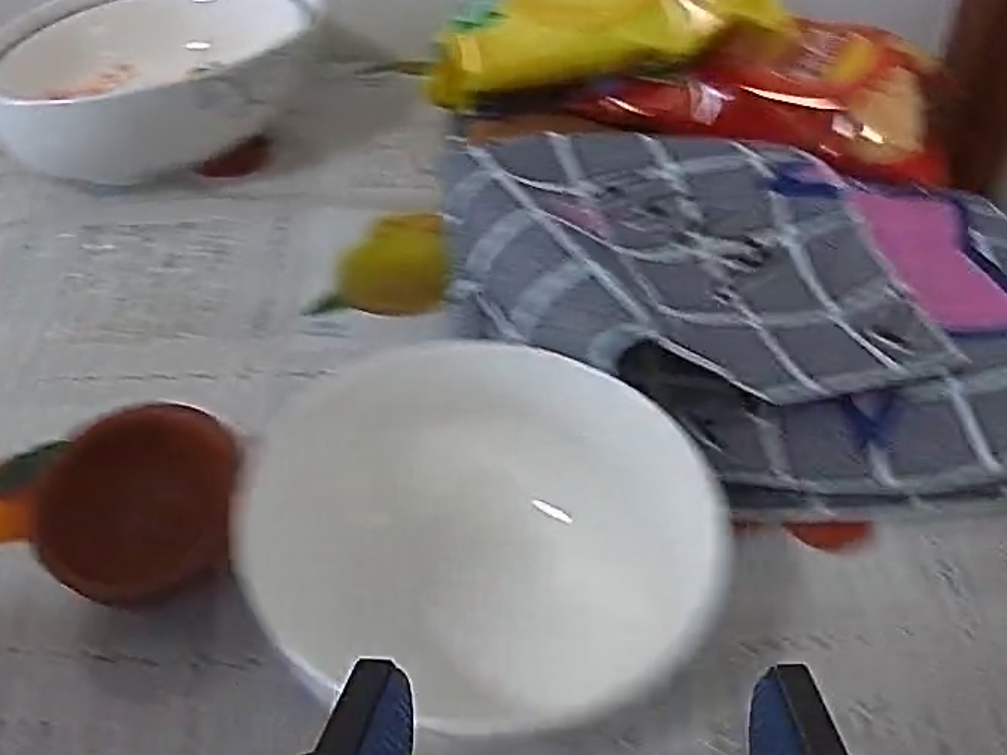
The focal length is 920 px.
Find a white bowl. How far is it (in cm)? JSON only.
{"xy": [484, 518], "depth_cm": 27.4}
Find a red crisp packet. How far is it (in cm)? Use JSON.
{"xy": [848, 94], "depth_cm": 41.8}
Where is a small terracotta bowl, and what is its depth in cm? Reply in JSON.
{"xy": [135, 497], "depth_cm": 26.4}
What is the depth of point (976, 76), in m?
0.574
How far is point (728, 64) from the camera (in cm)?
44.4
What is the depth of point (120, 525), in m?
0.257
